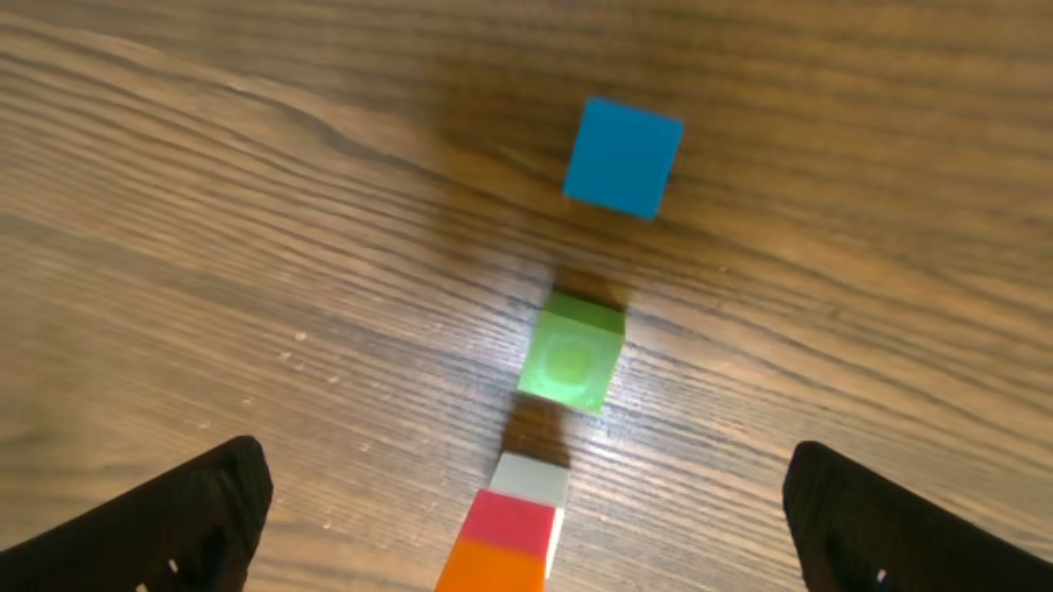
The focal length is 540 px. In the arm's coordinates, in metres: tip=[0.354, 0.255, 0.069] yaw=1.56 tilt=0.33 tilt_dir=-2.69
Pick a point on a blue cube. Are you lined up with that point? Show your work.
Blue cube: pixel (622, 157)
Going straight down, the gripper lands at: (559, 367)
Offset right in the image ≈ 0.015 m
Offset up in the image ≈ 0.060 m
Image right, in the arm's axes = (cos(yaw), sin(yaw)) = (cos(1.56), sin(1.56)) = (0.011, 1.000)
Image up, in the arm's axes = (-sin(yaw), cos(yaw)) = (-1.000, 0.011)
Move = offset right × image right + offset up × image up = 0.015 × (0.011, 1.000) + 0.060 × (-1.000, 0.011) = (-0.060, 0.016) m
New position = tip + move = (0.354, 0.255) + (-0.060, 0.016) = (0.294, 0.271) m
Distance to move = √((-0.060)² + 0.016²) = 0.062 m
Lined up (within 0.02 m)? 0.062 ≥ 0.02, so no
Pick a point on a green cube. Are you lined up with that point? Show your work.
Green cube: pixel (571, 349)
Going straight down, the gripper lands at: (559, 367)
Offset right in the image ≈ 0.004 m
Offset up in the image ≈ 0.005 m
Image right, in the arm's axes = (cos(yaw), sin(yaw)) = (cos(1.56), sin(1.56)) = (0.011, 1.000)
Image up, in the arm's axes = (-sin(yaw), cos(yaw)) = (-1.000, 0.011)
Move = offset right × image right + offset up × image up = 0.004 × (0.011, 1.000) + 0.005 × (-1.000, 0.011) = (-0.005, 0.004) m
New position = tip + move = (0.354, 0.255) + (-0.005, 0.004) = (0.349, 0.259) m
Distance to move = √((-0.005)² + 0.004²) = 0.006 m
Lined up (within 0.02 m)? 0.006 < 0.02, so yes
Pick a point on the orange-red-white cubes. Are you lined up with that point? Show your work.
Orange-red-white cubes: pixel (510, 523)
Going straight down, the gripper lands at: (559, 367)
Offset right in the image ≈ -0.011 m
Offset up in the image ≈ -0.045 m
Image right, in the arm's axes = (cos(yaw), sin(yaw)) = (cos(1.56), sin(1.56)) = (0.011, 1.000)
Image up, in the arm's axes = (-sin(yaw), cos(yaw)) = (-1.000, 0.011)
Move = offset right × image right + offset up × image up = -0.011 × (0.011, 1.000) + (-0.045) × (-1.000, 0.011) = (0.045, -0.011) m
New position = tip + move = (0.354, 0.255) + (0.045, -0.011) = (0.399, 0.244) m
Distance to move = √(0.045² + (-0.011)²) = 0.046 m
Lined up (within 0.02 m)? 0.046 ≥ 0.02, so no
